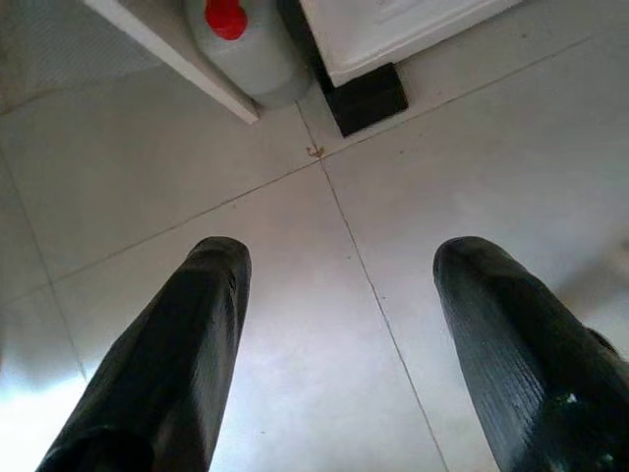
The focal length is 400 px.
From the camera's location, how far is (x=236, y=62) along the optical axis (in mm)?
496

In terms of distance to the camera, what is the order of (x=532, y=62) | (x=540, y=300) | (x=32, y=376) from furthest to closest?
(x=32, y=376) → (x=532, y=62) → (x=540, y=300)

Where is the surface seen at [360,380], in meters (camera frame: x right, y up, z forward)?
(0.070, -0.244, 0.672)

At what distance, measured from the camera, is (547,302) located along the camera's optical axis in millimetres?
68

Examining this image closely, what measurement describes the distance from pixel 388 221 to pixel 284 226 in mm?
176

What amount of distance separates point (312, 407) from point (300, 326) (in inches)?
5.50

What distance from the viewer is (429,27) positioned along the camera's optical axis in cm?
56.2

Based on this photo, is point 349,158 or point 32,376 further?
point 32,376

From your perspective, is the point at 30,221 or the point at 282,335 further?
the point at 30,221

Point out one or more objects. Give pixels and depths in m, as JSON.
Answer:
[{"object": "tiled floor", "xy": [393, 196], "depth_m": 0.660}, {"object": "red-capped jug", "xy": [245, 39], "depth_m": 0.461}]

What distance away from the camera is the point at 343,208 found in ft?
2.214

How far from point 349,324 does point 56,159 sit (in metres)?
0.689

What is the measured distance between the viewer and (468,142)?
63.8 cm

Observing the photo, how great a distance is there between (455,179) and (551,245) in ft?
0.581

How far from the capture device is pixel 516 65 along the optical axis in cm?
62.3

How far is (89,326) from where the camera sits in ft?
2.591

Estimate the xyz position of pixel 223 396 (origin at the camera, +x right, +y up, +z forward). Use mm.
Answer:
(-20, -33, 83)

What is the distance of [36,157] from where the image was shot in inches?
33.13
